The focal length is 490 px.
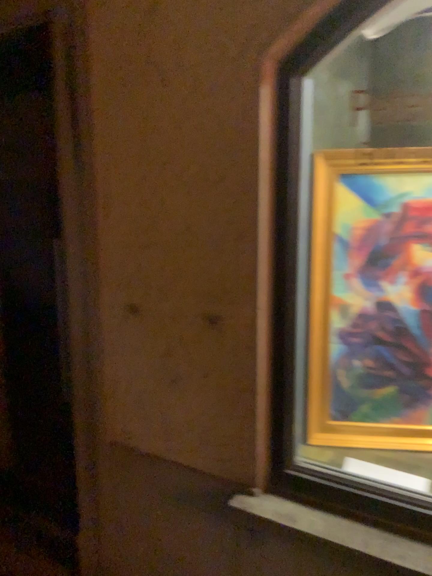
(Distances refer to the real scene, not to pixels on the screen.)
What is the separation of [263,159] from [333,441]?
2.97ft

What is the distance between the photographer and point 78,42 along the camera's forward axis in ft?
4.64

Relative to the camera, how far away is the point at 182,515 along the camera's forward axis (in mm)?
1480

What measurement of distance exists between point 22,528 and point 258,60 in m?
2.06

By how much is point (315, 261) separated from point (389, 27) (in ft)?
3.01

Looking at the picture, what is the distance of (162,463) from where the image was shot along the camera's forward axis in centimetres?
150

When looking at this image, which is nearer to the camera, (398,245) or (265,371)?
(265,371)

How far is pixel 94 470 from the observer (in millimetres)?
1644

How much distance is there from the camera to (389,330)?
1505 mm

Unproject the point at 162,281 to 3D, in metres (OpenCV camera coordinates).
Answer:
(-0.15, 0.00, 1.39)

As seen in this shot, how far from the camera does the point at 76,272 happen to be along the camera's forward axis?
1.57 m

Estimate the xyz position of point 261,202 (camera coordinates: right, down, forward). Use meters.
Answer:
(0.11, -0.20, 1.20)

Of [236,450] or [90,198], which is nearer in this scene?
[236,450]

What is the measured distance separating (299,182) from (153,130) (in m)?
0.43

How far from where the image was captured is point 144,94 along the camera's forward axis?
1.33 metres

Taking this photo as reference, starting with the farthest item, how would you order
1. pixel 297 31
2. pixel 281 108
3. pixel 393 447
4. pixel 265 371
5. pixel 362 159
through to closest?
pixel 393 447 > pixel 362 159 > pixel 265 371 > pixel 281 108 > pixel 297 31

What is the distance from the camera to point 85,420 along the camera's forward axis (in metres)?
1.62

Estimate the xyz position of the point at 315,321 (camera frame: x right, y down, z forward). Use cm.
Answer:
(31, 13, 151)

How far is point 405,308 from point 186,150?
2.67 ft

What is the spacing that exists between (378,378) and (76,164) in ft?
3.77

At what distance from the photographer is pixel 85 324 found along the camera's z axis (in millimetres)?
1578

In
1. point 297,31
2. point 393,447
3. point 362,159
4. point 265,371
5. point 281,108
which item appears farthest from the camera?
point 393,447

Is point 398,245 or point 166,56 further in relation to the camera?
point 398,245
